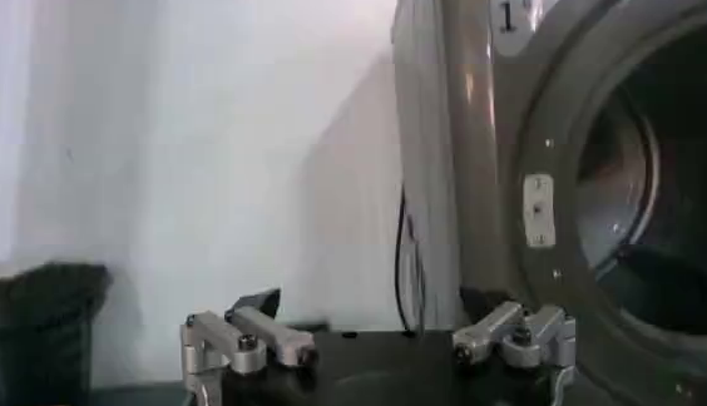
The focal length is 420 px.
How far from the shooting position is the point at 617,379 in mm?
502

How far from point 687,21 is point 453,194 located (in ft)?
1.098

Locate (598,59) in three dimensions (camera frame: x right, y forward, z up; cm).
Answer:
(28.8, 48.0, 16.9)

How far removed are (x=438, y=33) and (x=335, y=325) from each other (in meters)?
0.926

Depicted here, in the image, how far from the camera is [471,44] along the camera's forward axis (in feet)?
1.594

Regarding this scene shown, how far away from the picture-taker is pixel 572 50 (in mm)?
475

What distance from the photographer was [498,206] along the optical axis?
0.495 metres

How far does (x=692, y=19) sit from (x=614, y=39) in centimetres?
9.2

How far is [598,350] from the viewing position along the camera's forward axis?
504mm

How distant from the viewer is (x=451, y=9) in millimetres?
495

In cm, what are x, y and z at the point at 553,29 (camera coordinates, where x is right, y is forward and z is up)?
(22.9, 46.7, 19.9)

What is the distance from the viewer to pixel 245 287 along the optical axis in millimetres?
1232

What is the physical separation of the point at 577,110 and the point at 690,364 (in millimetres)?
346

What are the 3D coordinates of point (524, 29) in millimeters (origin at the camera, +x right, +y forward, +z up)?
(196, 469, 199)

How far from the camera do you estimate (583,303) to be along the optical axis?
1.661ft

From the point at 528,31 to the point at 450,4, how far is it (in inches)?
3.85

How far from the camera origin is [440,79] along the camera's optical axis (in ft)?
1.725

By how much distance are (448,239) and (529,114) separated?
0.644ft
